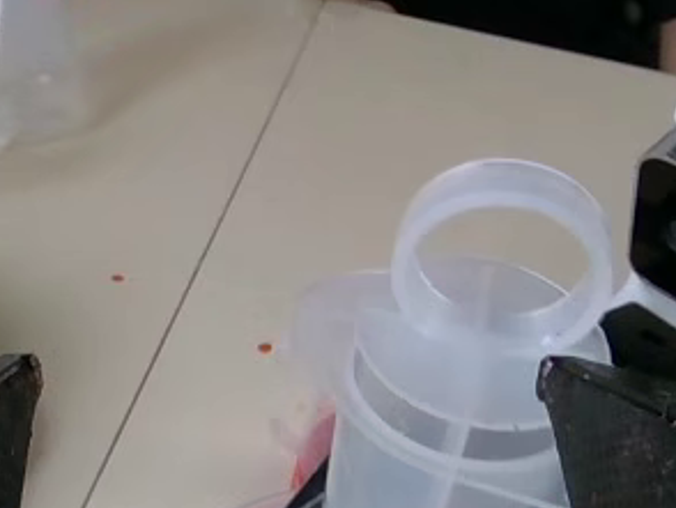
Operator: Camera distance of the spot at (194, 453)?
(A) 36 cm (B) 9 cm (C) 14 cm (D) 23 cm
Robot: A
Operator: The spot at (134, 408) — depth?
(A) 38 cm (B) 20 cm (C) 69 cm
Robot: A
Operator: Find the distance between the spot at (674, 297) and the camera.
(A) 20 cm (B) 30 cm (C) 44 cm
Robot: A
